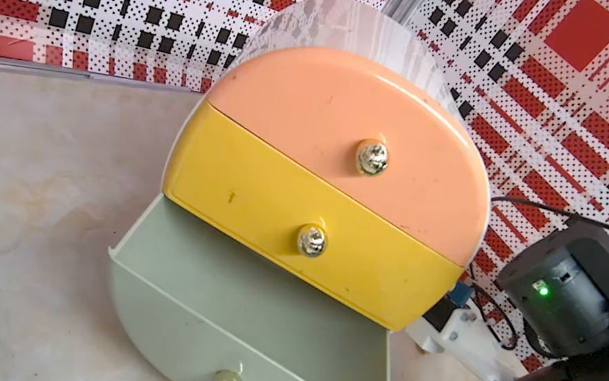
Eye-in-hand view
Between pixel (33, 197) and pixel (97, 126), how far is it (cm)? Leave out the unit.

13.0

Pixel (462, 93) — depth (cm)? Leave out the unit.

76.8

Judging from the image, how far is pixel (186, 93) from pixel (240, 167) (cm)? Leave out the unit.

37.1

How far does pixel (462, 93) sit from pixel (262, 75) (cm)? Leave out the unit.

55.7

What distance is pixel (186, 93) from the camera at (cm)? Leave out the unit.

65.2

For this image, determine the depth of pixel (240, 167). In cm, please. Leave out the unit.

32.1

